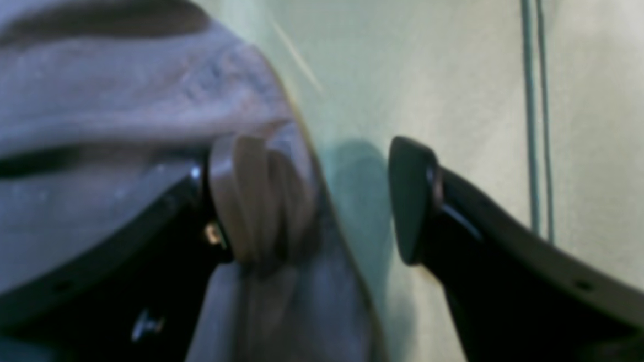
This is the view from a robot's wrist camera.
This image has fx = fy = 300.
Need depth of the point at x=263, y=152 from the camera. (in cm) approximately 10.2 cm
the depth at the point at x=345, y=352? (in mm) approximately 104 mm
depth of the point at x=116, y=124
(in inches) approximately 4.2 in
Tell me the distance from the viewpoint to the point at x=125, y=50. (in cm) approximately 12.4 cm
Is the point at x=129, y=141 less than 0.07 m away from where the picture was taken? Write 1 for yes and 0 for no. 0
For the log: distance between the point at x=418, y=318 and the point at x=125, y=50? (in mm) approximately 159 mm
